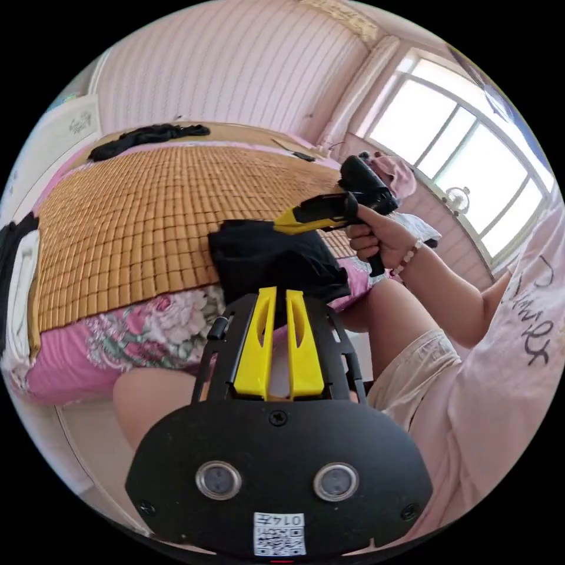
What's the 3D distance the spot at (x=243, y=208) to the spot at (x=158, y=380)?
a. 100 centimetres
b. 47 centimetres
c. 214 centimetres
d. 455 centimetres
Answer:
b. 47 centimetres
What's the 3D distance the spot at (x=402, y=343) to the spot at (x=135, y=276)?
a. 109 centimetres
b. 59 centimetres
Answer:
b. 59 centimetres
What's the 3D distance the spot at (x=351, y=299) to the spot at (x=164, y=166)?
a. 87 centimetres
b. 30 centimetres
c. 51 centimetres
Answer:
a. 87 centimetres
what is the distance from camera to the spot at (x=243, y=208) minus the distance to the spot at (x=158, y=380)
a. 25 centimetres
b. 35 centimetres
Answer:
a. 25 centimetres
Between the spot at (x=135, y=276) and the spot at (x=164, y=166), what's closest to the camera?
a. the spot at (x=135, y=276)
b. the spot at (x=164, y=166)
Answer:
a. the spot at (x=135, y=276)
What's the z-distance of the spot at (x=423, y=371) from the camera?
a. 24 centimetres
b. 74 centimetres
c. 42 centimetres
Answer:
a. 24 centimetres
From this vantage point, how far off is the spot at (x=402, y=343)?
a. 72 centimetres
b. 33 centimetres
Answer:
b. 33 centimetres
